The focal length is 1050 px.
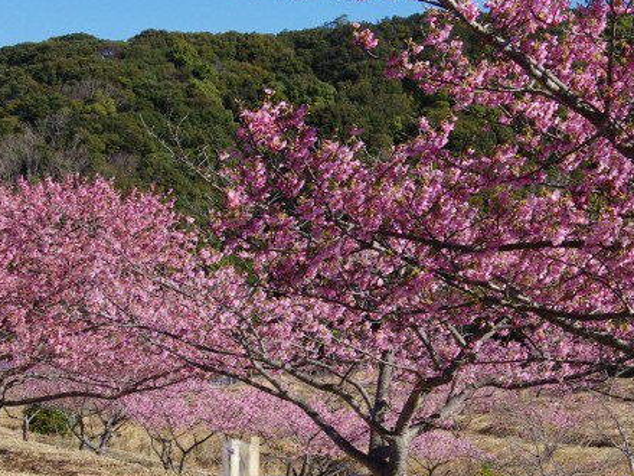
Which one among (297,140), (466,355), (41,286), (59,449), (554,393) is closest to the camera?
(297,140)

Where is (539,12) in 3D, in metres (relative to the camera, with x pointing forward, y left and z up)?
(4.59, -0.96, 0.96)

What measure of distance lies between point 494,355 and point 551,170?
3914 mm

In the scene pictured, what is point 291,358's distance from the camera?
33.8 ft

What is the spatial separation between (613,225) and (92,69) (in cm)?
5152

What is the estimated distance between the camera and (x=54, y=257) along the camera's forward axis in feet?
56.6

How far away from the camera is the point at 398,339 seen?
25.5ft

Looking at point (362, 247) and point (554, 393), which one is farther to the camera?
point (554, 393)

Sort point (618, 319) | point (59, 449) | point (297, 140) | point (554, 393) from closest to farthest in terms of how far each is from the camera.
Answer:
point (618, 319)
point (297, 140)
point (554, 393)
point (59, 449)

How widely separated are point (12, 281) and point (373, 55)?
42.8ft

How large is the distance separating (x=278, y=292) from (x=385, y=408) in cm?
309

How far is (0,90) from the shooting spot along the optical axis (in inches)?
2117

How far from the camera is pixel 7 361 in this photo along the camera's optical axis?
1852 cm

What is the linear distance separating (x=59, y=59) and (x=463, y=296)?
55.4 meters

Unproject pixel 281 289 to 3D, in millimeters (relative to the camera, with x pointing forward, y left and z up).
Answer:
(5582, 185, -277)

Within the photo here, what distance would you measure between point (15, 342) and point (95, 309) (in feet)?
21.9

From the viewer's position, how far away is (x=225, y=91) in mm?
41900

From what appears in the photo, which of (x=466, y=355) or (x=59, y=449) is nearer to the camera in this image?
(x=466, y=355)

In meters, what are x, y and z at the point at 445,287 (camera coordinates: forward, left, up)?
(5.08, -0.63, -0.25)

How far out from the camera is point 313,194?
17.3ft

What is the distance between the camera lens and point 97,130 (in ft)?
142

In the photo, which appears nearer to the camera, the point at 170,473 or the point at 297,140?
the point at 297,140

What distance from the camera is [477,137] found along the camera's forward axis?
243 inches
